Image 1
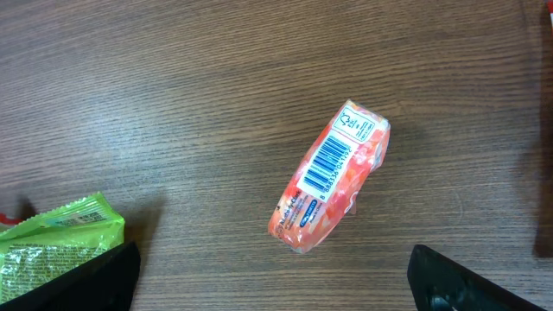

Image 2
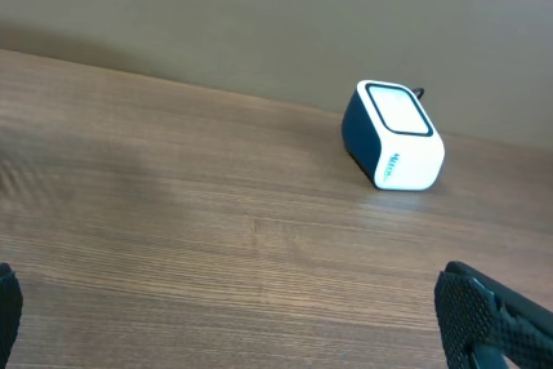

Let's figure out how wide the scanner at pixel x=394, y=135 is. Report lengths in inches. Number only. 3.9
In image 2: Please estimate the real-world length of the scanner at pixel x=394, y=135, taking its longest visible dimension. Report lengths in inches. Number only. 5.8
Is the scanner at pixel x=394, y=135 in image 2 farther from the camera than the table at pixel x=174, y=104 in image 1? yes
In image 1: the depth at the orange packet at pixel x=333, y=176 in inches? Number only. 5.0
